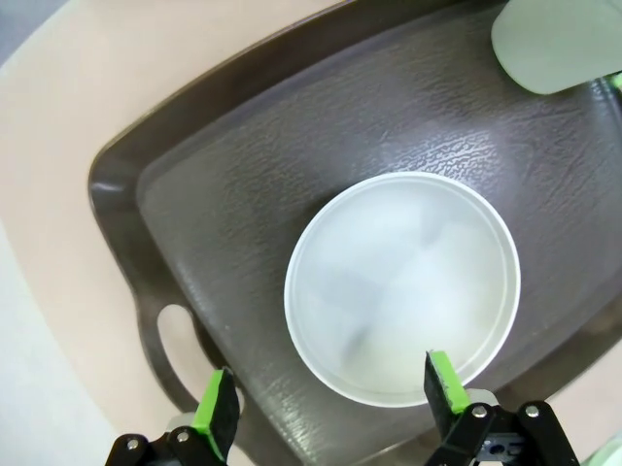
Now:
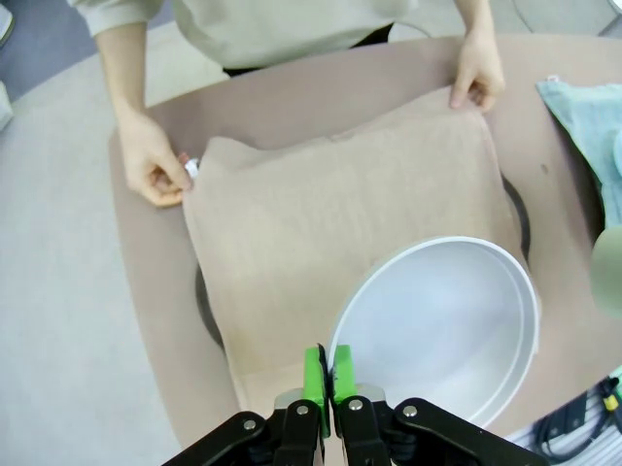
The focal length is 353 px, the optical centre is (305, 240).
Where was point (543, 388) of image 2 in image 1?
out of view
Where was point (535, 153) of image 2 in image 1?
out of view
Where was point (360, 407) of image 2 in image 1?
on the gripper
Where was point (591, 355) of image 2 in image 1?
out of view
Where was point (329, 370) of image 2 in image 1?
on the gripper
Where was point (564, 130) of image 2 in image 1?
out of view
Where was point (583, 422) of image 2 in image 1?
out of view
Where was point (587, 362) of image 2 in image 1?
out of view
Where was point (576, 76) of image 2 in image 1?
out of view
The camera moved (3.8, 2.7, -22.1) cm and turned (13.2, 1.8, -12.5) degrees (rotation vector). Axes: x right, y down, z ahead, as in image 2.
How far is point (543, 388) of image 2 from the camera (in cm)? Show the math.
In image 1: out of view, so can't triangulate
Depth: about 44.1 cm
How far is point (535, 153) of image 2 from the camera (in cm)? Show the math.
In image 1: out of view, so can't triangulate
Depth: about 47.4 cm
